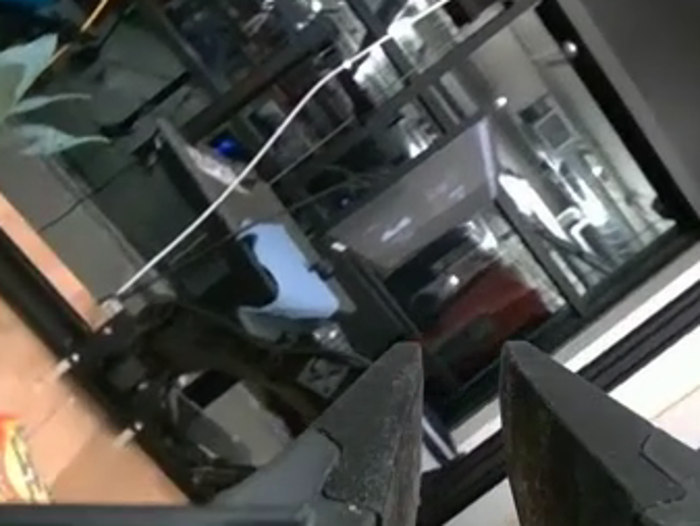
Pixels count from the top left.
closer to camera: pixel (248, 227) or pixel (146, 485)?
pixel (146, 485)
Based on this photo, what's the distance between pixel (291, 271) and pixel (495, 5)? No need to be exact.
approx. 8 ft
Which is the far one, pixel (495, 5) or pixel (291, 271)?
pixel (495, 5)
depth of pixel (337, 7)
No need to be exact.
approx. 11 ft
Give me the range from the camera to pixel (509, 19). No need to be exact.
approx. 11 ft
How far are pixel (248, 227) and pixel (337, 7) from each other? No need to be exact.
approx. 8 ft
Can you tell how far pixel (636, 277) is from the camera? No need to be exact.
approx. 12 ft
How far does pixel (509, 19) sit from pixel (636, 277)? No need to be exact.
approx. 5 ft
